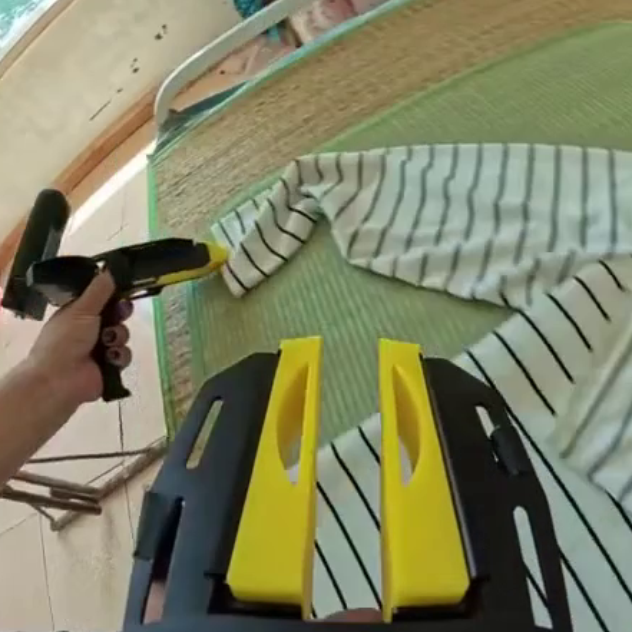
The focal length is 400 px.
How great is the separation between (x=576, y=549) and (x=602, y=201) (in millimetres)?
222

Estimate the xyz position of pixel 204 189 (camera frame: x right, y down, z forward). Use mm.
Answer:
(-138, -155, 476)

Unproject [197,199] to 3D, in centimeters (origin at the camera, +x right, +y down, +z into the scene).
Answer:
(-14.5, -14.1, 47.2)

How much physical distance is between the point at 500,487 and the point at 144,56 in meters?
3.10

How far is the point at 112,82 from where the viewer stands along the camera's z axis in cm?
235.9

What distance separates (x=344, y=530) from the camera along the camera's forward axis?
213mm

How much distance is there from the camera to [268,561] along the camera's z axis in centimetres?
6.0

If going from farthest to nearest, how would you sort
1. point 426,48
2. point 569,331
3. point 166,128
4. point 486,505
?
point 166,128, point 426,48, point 569,331, point 486,505

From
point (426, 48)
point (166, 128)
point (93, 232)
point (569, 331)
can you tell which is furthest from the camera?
point (93, 232)

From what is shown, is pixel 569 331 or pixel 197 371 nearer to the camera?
pixel 569 331

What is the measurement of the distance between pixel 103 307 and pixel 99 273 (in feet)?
0.09

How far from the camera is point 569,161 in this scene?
0.837 feet

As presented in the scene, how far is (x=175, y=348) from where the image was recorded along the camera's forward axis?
1.205ft

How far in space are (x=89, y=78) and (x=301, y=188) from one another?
2882mm

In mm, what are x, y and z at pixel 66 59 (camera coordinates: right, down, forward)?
(-1648, -1701, 2096)

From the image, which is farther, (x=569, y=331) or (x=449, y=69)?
(x=449, y=69)

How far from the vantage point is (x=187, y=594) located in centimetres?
5.5

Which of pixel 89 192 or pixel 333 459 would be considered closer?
pixel 333 459

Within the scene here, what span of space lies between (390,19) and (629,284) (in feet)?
1.78

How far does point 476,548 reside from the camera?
5.9 centimetres

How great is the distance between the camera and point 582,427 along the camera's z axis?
181 mm

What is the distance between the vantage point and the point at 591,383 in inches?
7.35

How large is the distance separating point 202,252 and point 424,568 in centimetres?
31.6
